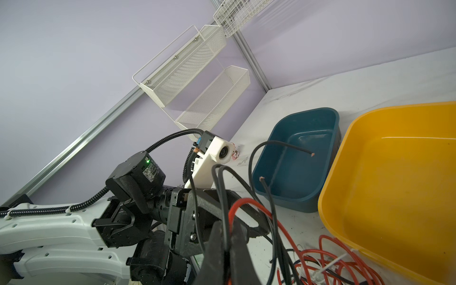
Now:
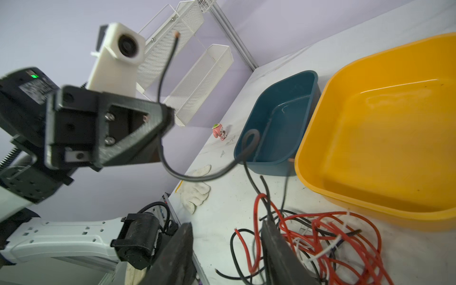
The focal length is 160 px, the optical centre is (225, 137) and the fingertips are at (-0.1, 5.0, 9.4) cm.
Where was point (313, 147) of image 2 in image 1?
[335, 190]
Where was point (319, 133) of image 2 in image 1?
[341, 176]
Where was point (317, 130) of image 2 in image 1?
[339, 173]
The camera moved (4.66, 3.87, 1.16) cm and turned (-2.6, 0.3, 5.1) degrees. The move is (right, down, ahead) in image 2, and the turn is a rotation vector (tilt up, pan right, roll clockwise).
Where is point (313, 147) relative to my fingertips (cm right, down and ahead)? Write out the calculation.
Same point in image 1: (335, 190)
Lens distortion: small, but non-square pixels can throw off triangulation
Depth by eye: about 26.6 cm
Right of the camera: about 14.7 cm
Down from the camera: about 1.5 cm
Offset = (right, down, depth) - fingertips = (14.7, 1.5, 26.6) - (-0.1, 5.0, 9.4) = (14.8, -3.5, 17.2) cm
Is that point where the fingertips would close? no
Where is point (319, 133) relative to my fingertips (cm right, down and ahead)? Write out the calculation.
Same point in image 1: (341, 176)
Lens distortion: small, but non-square pixels can throw off triangulation
Depth by eye: about 27.7 cm
Right of the camera = (x - centre x) * depth / focal length = (319 - 225) * 27.7 / 160 = 16.3 cm
Down from the camera = (y - centre y) * depth / focal length = (133 - 137) * 27.7 / 160 = -0.7 cm
Offset = (right, down, depth) - fingertips = (16.3, -0.7, 27.7) - (-0.1, 5.0, 9.4) = (16.4, -5.7, 18.3) cm
Is that point where the fingertips would close? no
